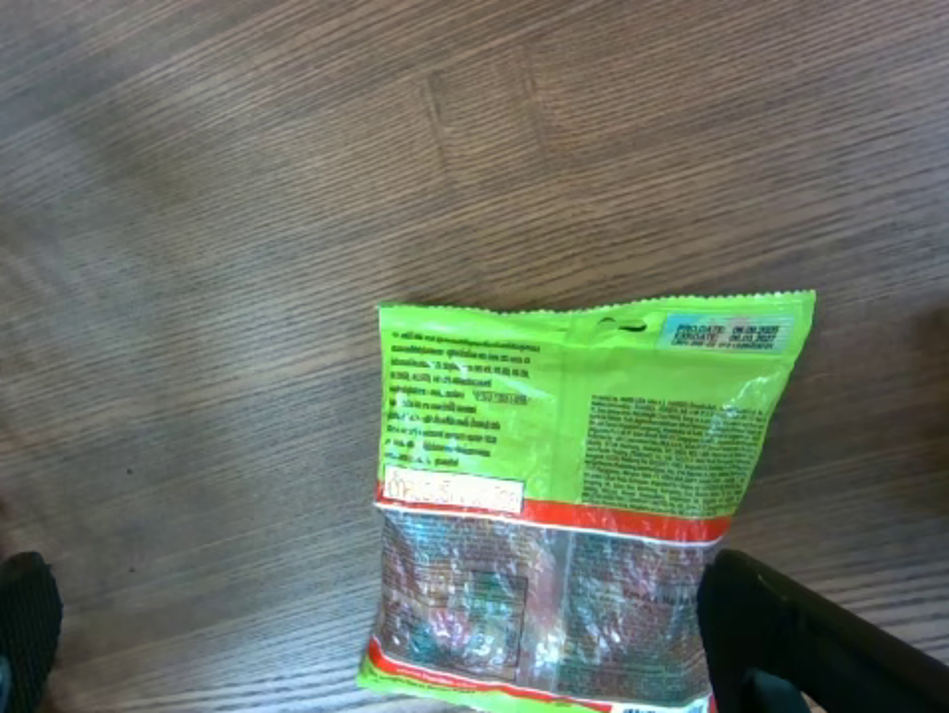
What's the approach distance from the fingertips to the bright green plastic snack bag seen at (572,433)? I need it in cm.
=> ~11.7 centimetres
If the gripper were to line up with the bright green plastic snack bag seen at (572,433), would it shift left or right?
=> Right
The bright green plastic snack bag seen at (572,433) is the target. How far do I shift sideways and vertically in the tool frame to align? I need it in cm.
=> Right by 6.6 centimetres, then down by 4.8 centimetres
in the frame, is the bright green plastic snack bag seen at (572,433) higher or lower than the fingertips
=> Higher
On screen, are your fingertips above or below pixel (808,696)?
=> Above
